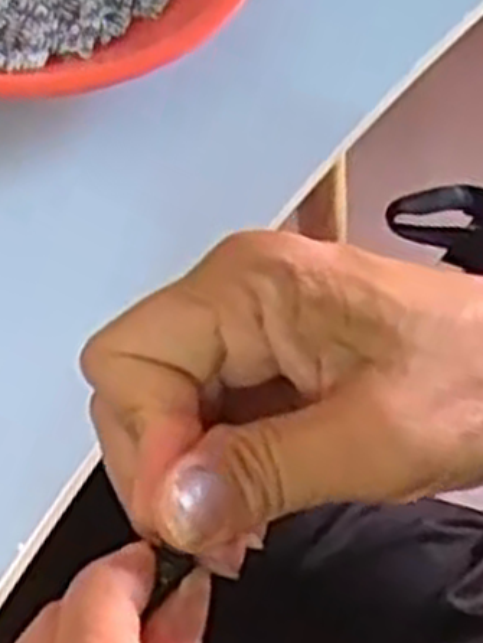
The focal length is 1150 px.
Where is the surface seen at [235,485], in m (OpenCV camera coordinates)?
(-0.001, 0.036, 0.253)

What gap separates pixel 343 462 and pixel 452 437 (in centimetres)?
2.3

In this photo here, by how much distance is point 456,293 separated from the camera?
26.6cm

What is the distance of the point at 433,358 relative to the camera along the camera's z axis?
0.827ft

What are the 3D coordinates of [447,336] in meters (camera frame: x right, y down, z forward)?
(0.044, 0.003, 0.256)

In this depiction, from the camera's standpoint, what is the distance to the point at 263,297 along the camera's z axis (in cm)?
26.0

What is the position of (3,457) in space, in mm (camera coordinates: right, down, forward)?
(-73, 42, 349)

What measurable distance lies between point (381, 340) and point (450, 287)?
0.081 ft

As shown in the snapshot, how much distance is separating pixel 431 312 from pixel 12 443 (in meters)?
0.152

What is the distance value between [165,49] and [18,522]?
0.171 meters

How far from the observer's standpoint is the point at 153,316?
0.859 ft

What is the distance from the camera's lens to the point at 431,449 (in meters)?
0.246

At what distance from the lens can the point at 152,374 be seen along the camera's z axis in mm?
260

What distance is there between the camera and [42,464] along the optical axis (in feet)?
1.148

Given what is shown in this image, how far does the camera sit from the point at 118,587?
232 mm

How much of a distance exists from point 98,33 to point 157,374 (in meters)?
0.194

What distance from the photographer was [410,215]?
88.4 cm
